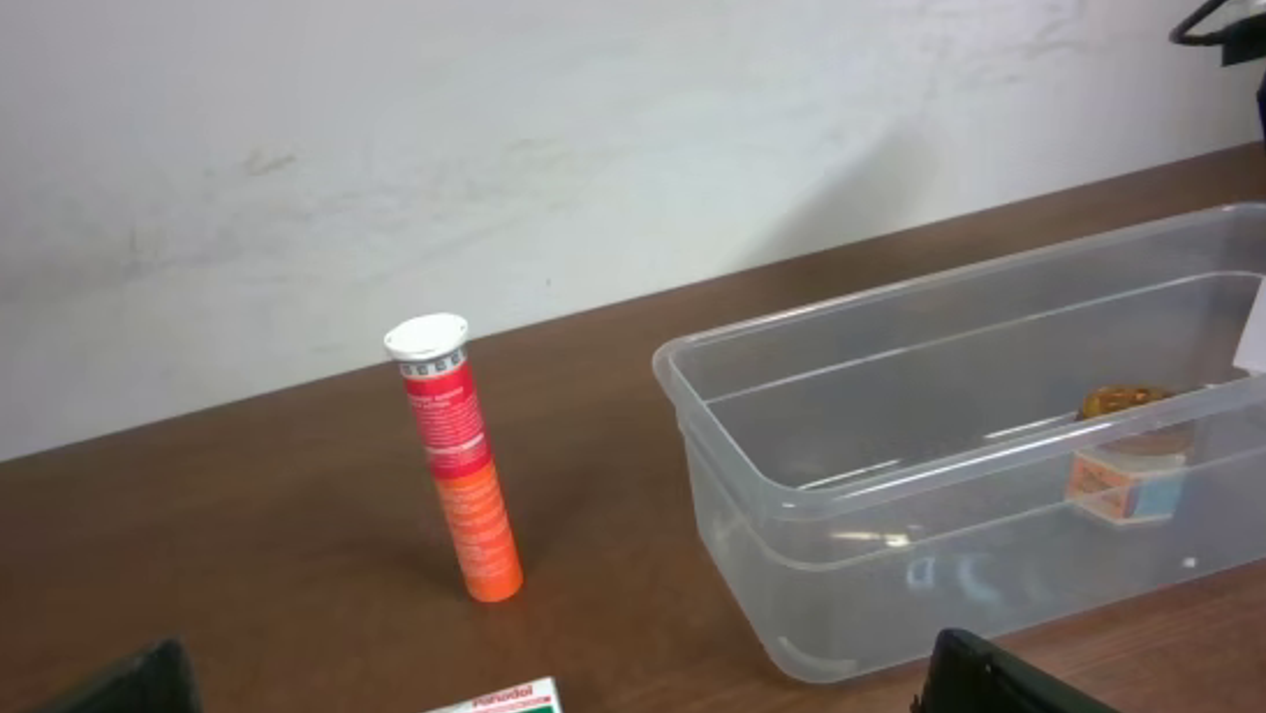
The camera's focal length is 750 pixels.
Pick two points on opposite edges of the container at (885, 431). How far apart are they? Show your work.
Actual size ~ 16.2 cm
Edge pixels: (973, 266), (1062, 614)
Size in pixels = sqrt((1062 - 973)**2 + (614 - 266)**2) = 359 px
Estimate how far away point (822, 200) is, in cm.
66.2
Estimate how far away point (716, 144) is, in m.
0.619
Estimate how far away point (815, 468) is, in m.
0.386
